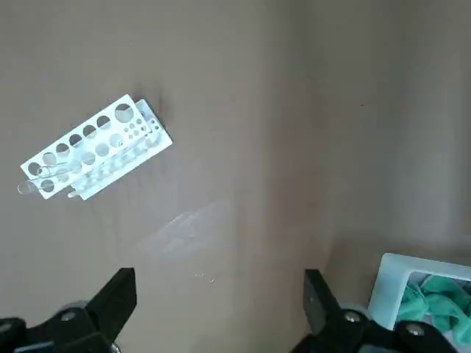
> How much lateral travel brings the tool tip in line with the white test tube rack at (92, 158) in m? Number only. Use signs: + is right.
-0.235
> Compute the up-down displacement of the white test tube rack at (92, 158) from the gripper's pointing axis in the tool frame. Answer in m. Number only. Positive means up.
0.047
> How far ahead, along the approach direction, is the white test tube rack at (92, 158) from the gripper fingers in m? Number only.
0.317
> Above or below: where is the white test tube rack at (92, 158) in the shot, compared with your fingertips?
above
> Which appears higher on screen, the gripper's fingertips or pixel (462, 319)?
the gripper's fingertips
